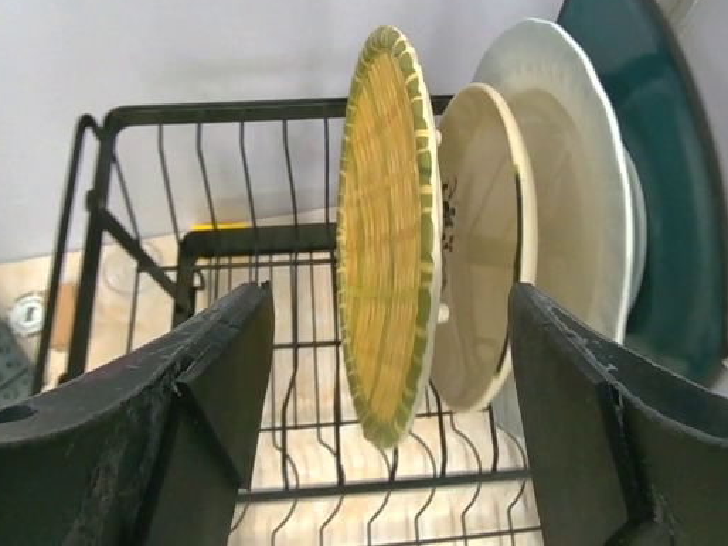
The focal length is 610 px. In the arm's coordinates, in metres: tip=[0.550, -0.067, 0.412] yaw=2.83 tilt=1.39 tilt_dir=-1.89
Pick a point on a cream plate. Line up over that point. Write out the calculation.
Cream plate: pixel (492, 228)
Going straight down, the gripper lands at: (377, 409)
Error right in the picture ≈ 0.043 m
Error up in the picture ≈ 0.058 m
Picture right, in the arm's axes = (cos(yaw), sin(yaw)) = (cos(2.83), sin(2.83)) = (-0.952, 0.307)
Picture up, in the arm's axes = (-sin(yaw), cos(yaw)) = (-0.307, -0.952)
Move = error right * picture right + error up * picture up = 0.043 * (-0.952, 0.307) + 0.058 * (-0.307, -0.952) = (-0.059, -0.042) m
Goal = tip + move = (0.550, -0.067) + (-0.059, -0.042) = (0.491, -0.109) m
Distance to move = sqrt((-0.059)^2 + (-0.042)^2) = 0.072 m
Lined up before the move (within 0.02 m)? 0.072 >= 0.02, so no
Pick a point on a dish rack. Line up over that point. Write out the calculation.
Dish rack: pixel (220, 157)
Going straight down, the gripper lands at: (377, 409)
Error right in the picture ≈ -0.129 m
Error up in the picture ≈ 0.223 m
Picture right, in the arm's axes = (cos(yaw), sin(yaw)) = (cos(2.83), sin(2.83)) = (-0.952, 0.307)
Picture up, in the arm's axes = (-sin(yaw), cos(yaw)) = (-0.307, -0.952)
Move = error right * picture right + error up * picture up = -0.129 * (-0.952, 0.307) + 0.223 * (-0.307, -0.952) = (0.054, -0.252) m
Goal = tip + move = (0.550, -0.067) + (0.054, -0.252) = (0.604, -0.319) m
Distance to move = sqrt(0.054^2 + (-0.252)^2) = 0.258 m
Lined up before the move (within 0.02 m)? 0.258 >= 0.02, so no
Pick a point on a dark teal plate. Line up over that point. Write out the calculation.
Dark teal plate: pixel (683, 311)
Going straight down, the gripper lands at: (377, 409)
Error right in the picture ≈ 0.092 m
Error up in the picture ≈ 0.010 m
Picture right, in the arm's axes = (cos(yaw), sin(yaw)) = (cos(2.83), sin(2.83)) = (-0.952, 0.307)
Picture up, in the arm's axes = (-sin(yaw), cos(yaw)) = (-0.307, -0.952)
Move = error right * picture right + error up * picture up = 0.092 * (-0.952, 0.307) + 0.010 * (-0.307, -0.952) = (-0.091, 0.019) m
Goal = tip + move = (0.550, -0.067) + (-0.091, 0.019) = (0.459, -0.048) m
Distance to move = sqrt((-0.091)^2 + 0.019^2) = 0.093 m
Lined up before the move (within 0.02 m)? 0.093 >= 0.02, so no
